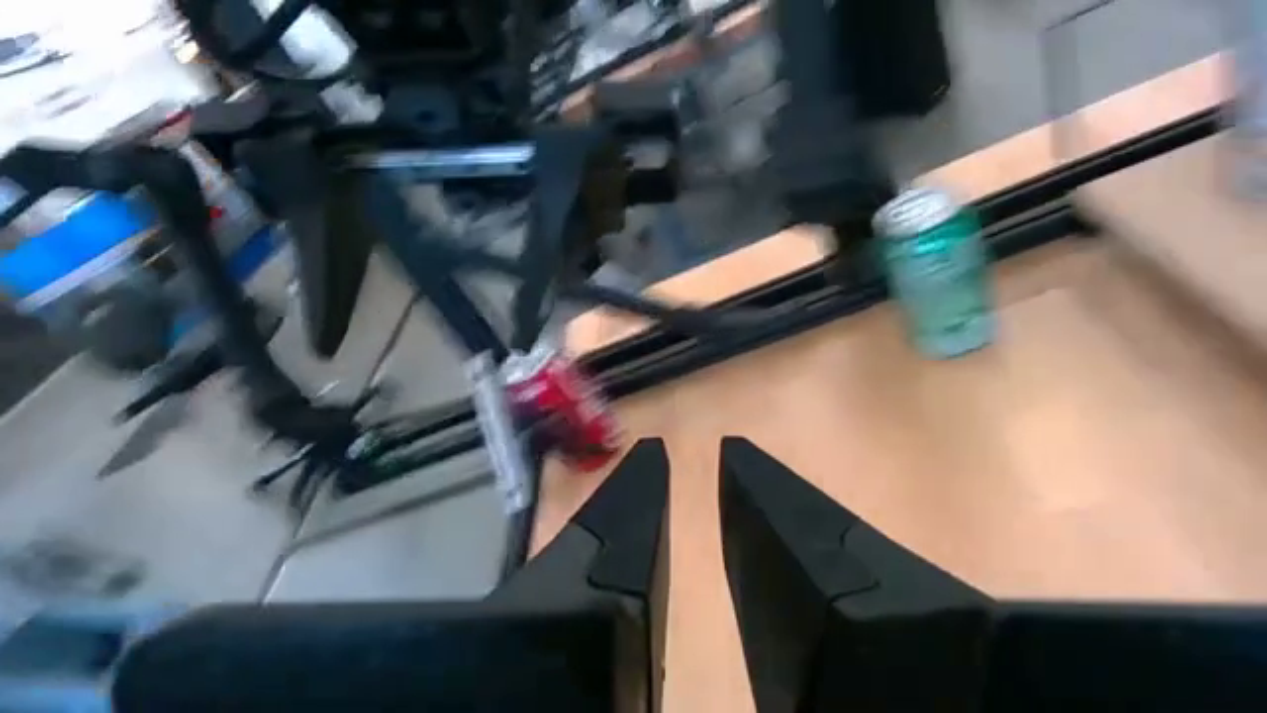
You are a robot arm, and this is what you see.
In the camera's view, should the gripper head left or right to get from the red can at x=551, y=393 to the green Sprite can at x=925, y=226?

right

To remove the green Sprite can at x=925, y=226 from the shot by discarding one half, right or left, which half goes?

right

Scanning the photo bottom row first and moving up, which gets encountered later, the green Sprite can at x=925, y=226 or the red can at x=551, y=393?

the green Sprite can

